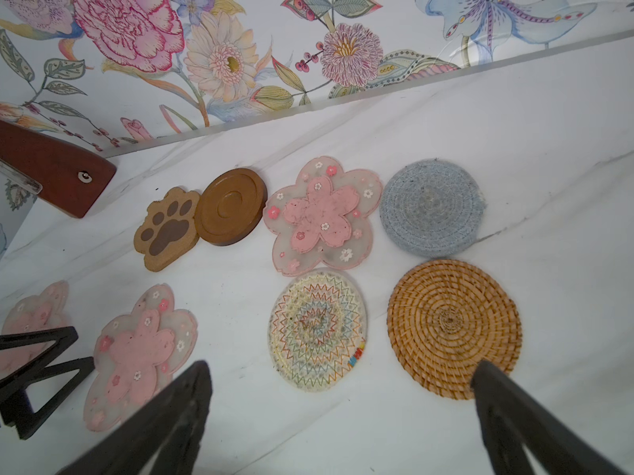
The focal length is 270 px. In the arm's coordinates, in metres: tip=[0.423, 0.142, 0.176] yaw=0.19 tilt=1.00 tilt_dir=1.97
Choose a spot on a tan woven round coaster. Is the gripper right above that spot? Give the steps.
Tan woven round coaster: pixel (453, 314)
Going straight down, the gripper lands at: (393, 377)
Offset right in the image ≈ 0.058 m
Offset up in the image ≈ 0.045 m
Image right, in the arm's axes = (cos(yaw), sin(yaw)) = (cos(0.19), sin(0.19)) = (0.982, 0.189)
Image up, in the arm's axes = (-sin(yaw), cos(yaw)) = (-0.189, 0.982)
Move = offset right * image right + offset up * image up = 0.058 * (0.982, 0.189) + 0.045 * (-0.189, 0.982) = (0.048, 0.055) m
New position = tip + move = (0.423, 0.142) + (0.048, 0.055) = (0.471, 0.197) m
Distance to move = sqrt(0.048^2 + 0.055^2) = 0.073 m
Lined up (within 0.02 m)? 0.073 >= 0.02, so no
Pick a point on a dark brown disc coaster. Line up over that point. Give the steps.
Dark brown disc coaster: pixel (231, 205)
Going straight down, the gripper lands at: (393, 377)
Offset right in the image ≈ -0.199 m
Offset up in the image ≈ 0.198 m
Image right, in the arm's axes = (cos(yaw), sin(yaw)) = (cos(0.19), sin(0.19)) = (0.982, 0.189)
Image up, in the arm's axes = (-sin(yaw), cos(yaw)) = (-0.189, 0.982)
Move = offset right * image right + offset up * image up = -0.199 * (0.982, 0.189) + 0.198 * (-0.189, 0.982) = (-0.233, 0.157) m
New position = tip + move = (0.423, 0.142) + (-0.233, 0.157) = (0.190, 0.299) m
Distance to move = sqrt((-0.233)^2 + 0.157^2) = 0.281 m
Already lined up (within 0.02 m)? 0.281 >= 0.02, so no
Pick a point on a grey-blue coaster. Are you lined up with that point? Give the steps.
Grey-blue coaster: pixel (432, 202)
Going straight down, the gripper lands at: (393, 377)
Offset right in the image ≈ 0.058 m
Offset up in the image ≈ 0.152 m
Image right, in the arm's axes = (cos(yaw), sin(yaw)) = (cos(0.19), sin(0.19)) = (0.982, 0.189)
Image up, in the arm's axes = (-sin(yaw), cos(yaw)) = (-0.189, 0.982)
Move = offset right * image right + offset up * image up = 0.058 * (0.982, 0.189) + 0.152 * (-0.189, 0.982) = (0.028, 0.160) m
New position = tip + move = (0.423, 0.142) + (0.028, 0.160) = (0.451, 0.302) m
Distance to move = sqrt(0.028^2 + 0.160^2) = 0.162 m
Lined up (within 0.02 m)? 0.162 >= 0.02, so no
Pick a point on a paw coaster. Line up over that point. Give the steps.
Paw coaster: pixel (167, 234)
Going straight down, the gripper lands at: (393, 377)
Offset right in the image ≈ -0.303 m
Offset up in the image ≈ 0.173 m
Image right, in the arm's axes = (cos(yaw), sin(yaw)) = (cos(0.19), sin(0.19)) = (0.982, 0.189)
Image up, in the arm's axes = (-sin(yaw), cos(yaw)) = (-0.189, 0.982)
Move = offset right * image right + offset up * image up = -0.303 * (0.982, 0.189) + 0.173 * (-0.189, 0.982) = (-0.330, 0.113) m
New position = tip + move = (0.423, 0.142) + (-0.330, 0.113) = (0.093, 0.255) m
Distance to move = sqrt((-0.330)^2 + 0.113^2) = 0.349 m
Already lined up (within 0.02 m)? 0.349 >= 0.02, so no
